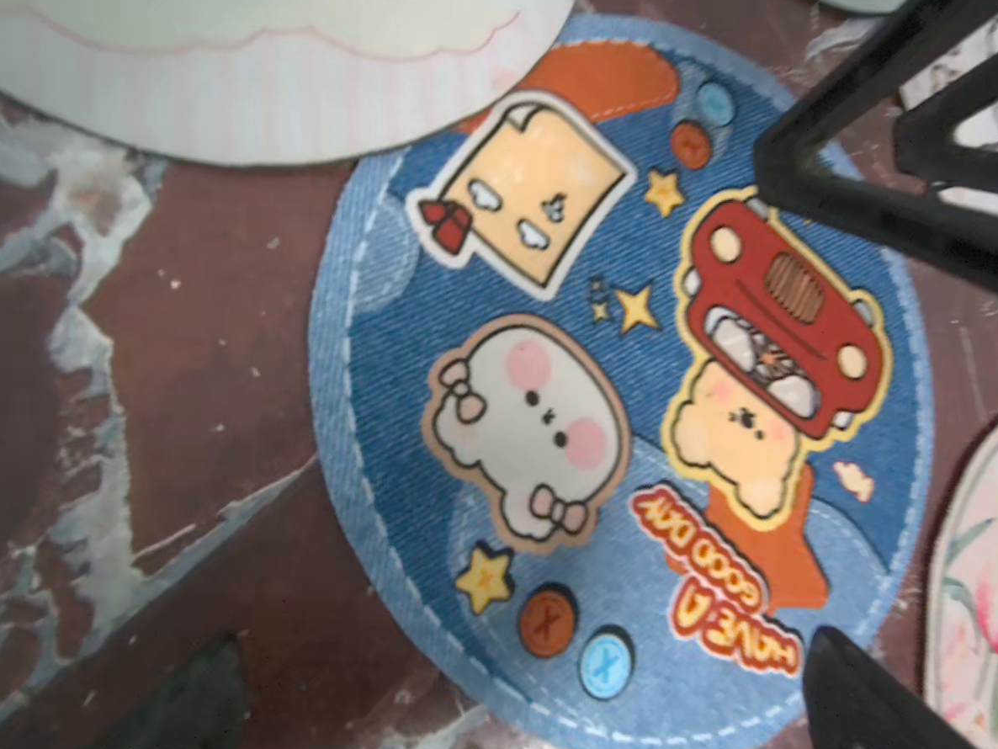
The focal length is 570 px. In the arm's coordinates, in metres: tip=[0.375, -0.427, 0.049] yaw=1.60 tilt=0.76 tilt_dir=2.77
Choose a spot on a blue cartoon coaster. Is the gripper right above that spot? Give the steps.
Blue cartoon coaster: pixel (622, 395)
Where the gripper would land: (474, 609)
Error right in the image ≈ 0.037 m
Error up in the image ≈ 0.045 m
Image right, in the arm's axes = (cos(yaw), sin(yaw)) = (cos(1.60), sin(1.60)) = (-0.029, 1.000)
Image up, in the arm's axes = (-sin(yaw), cos(yaw)) = (-1.000, -0.029)
Move = error right × image right + error up × image up = 0.037 × (-0.029, 1.000) + 0.045 × (-1.000, -0.029) = (-0.046, 0.036) m
New position = tip + move = (0.375, -0.427) + (-0.046, 0.036) = (0.329, -0.391) m
Length of the move = √((-0.046)² + 0.036²) = 0.058 m
Lined up (within 0.02 m)? 0.058 ≥ 0.02, so no
